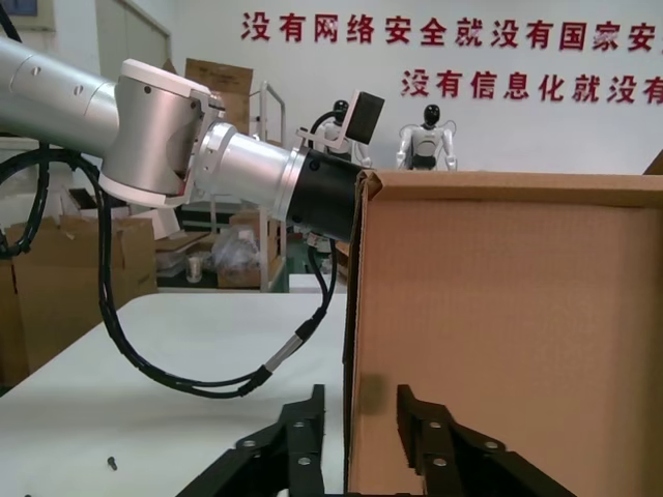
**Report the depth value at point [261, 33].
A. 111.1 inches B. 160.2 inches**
B.

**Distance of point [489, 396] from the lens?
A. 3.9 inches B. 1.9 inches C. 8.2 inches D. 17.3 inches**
C.

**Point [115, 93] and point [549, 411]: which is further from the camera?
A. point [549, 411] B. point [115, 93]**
B.

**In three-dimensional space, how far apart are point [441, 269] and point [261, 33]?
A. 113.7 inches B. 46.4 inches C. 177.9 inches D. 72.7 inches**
C.

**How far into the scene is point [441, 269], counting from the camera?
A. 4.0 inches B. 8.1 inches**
B.

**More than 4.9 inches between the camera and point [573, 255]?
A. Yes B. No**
A.

